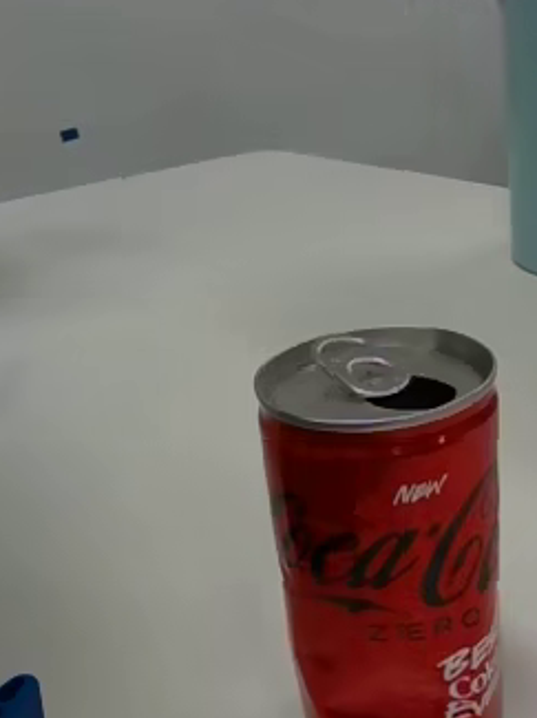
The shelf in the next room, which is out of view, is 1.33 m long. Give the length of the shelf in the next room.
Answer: The shelf in the next room is 1.33 m long.
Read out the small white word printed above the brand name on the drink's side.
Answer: The small white word is "NEW".
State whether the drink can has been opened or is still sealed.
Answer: The can has been opened, as there is a dark hole in its lid beside the pull tab.
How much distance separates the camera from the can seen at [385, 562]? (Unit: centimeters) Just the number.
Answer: 17.5
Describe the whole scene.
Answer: A red Coca-Cola Zero can with a silver top and an open mouth stands on a plain white surface, cut off by the bottom of the photo. Part of a teal object with a curved base shows at the right edge, and a bit of something blue shows in the bottom left corner. Behind is a plain grey background with a small dark blue mark on the left.
